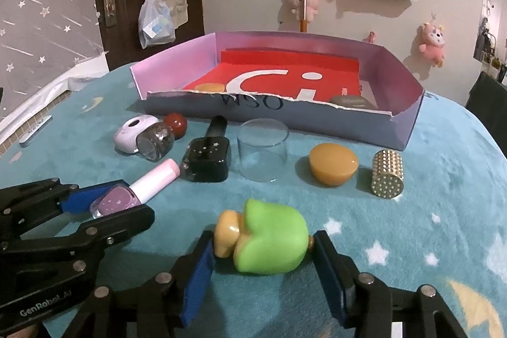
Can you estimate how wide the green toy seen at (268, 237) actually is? around 1.8 in
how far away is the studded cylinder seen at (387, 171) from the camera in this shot around 5.4 in
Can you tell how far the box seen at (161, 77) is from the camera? around 10.3 in
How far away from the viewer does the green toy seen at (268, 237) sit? around 3.9 in
